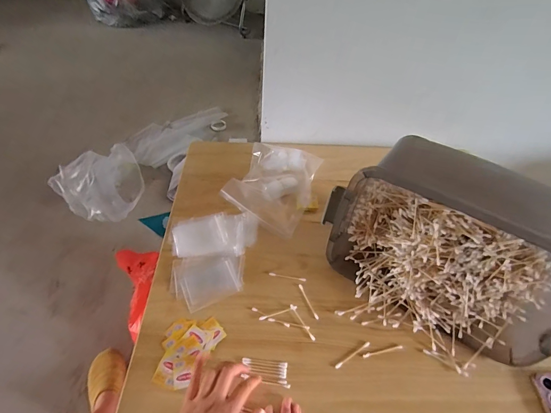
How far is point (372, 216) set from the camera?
0.60 metres

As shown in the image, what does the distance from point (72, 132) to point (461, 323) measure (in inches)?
75.90

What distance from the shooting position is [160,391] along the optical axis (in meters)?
0.49

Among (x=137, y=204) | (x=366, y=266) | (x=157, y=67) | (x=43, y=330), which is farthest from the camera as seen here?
(x=157, y=67)

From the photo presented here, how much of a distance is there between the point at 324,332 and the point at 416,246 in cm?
21.8

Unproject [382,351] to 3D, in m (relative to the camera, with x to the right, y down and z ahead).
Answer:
(0.179, 0.243, 0.532)

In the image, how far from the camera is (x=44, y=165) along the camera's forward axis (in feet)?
5.37

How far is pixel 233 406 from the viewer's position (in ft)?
1.36

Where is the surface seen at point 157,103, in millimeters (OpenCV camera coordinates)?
(-731, -639, 1979)

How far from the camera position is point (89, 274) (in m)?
1.14

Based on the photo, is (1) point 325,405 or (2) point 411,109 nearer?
(1) point 325,405

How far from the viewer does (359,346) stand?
1.761 ft

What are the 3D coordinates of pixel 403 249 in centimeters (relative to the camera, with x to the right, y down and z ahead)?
(22.8, 7.8, 56.9)

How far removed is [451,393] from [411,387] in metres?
0.06

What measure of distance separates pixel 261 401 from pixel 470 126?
3.998 ft

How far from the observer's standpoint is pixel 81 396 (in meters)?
0.87

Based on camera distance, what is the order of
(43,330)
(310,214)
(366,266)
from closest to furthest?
(366,266)
(310,214)
(43,330)

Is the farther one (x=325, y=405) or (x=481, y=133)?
(x=481, y=133)

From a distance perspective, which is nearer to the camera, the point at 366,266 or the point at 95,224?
the point at 366,266

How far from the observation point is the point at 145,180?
4.816 ft

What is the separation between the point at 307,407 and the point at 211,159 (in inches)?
22.30

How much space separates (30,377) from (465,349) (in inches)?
44.42

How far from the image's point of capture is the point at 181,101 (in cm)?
201.9
